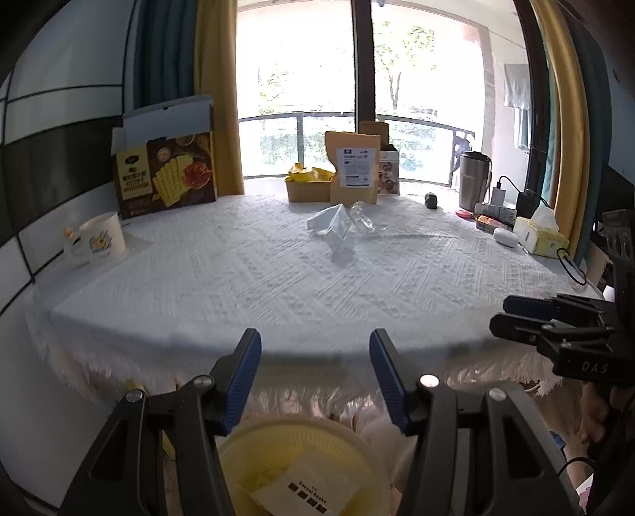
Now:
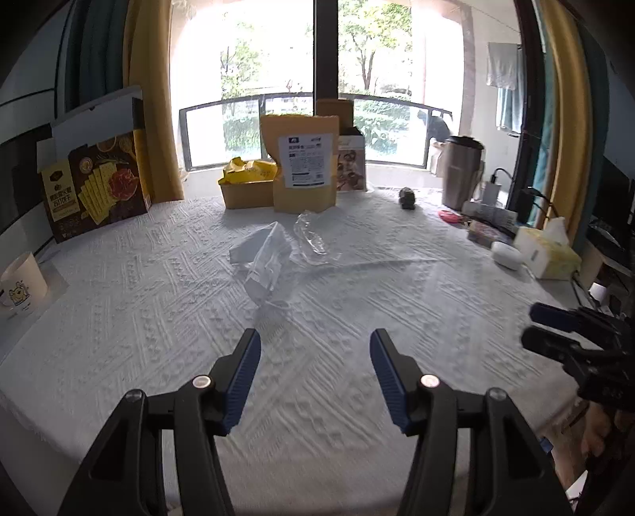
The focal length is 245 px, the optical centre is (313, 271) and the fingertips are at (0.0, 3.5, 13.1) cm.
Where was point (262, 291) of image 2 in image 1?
[338, 240]
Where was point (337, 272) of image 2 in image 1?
[383, 238]
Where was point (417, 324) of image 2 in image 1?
[438, 265]
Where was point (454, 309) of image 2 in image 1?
[463, 261]
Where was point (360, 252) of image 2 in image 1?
[397, 229]
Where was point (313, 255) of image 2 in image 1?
[365, 229]
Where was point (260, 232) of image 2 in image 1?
[329, 210]
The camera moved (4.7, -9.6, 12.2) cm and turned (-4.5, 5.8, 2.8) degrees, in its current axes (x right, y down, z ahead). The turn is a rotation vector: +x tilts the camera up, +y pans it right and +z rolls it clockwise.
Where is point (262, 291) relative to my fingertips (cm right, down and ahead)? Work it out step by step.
Same point in image 1: (338, 240)
Lens distortion: small
With the camera's turn undone = (338, 240) rotated by (4.5, -5.8, -2.8) degrees = (311, 220)
Shift in y = 220 − 291 = -71 px
Pixels from centre = 220 − 271 = -51 px
Depth = (focal length × move down − pixels from centre × move ahead) ÷ shift = (245 × (-9.6) − (-51) × 12.2) ÷ (-71) = (-2352 − (-622.2)) ÷ (-71) = -1729.8 ÷ (-71) = 24.4 cm
Right of the camera = (x − centre x) × depth ÷ focal length = (262 − 313) × 24.4 ÷ 245 = -5.1 cm
Down from the camera = (y − centre y) × depth ÷ focal length = (291 − 271) × 24.4 ÷ 245 = 2.0 cm
From the fingertips = (right, down, depth) − fingertips = (-5.1, 2.0, 24.4) − (0.0, 3.5, 13.1) = (-5.1, -1.5, 11.3) cm
Would the fingertips close on that exact spot? no
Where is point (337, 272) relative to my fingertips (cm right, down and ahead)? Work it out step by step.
Same point in image 1: (383, 238)
Lens distortion: small
With the camera's turn undone = (383, 238) rotated by (4.5, -5.8, -2.8) degrees = (355, 216)
Shift in y = 216 − 272 = -56 px
Pixels from centre = 216 − 271 = -55 px
Depth = (focal length × move down − pixels from centre × move ahead) ÷ shift = (245 × (-9.6) − (-55) × 12.2) ÷ (-56) = (-2352 − (-671)) ÷ (-56) = -1681 ÷ (-56) = 30.0 cm
Right of the camera = (x − centre x) × depth ÷ focal length = (337 − 313) × 30.0 ÷ 245 = 2.9 cm
Down from the camera = (y − centre y) × depth ÷ focal length = (272 − 271) × 30.0 ÷ 245 = 0.1 cm
From the fingertips = (right, down, depth) − fingertips = (2.9, 0.1, 30.0) − (0.0, 3.5, 13.1) = (2.9, -3.4, 16.9) cm
Would the fingertips close on that exact spot? no
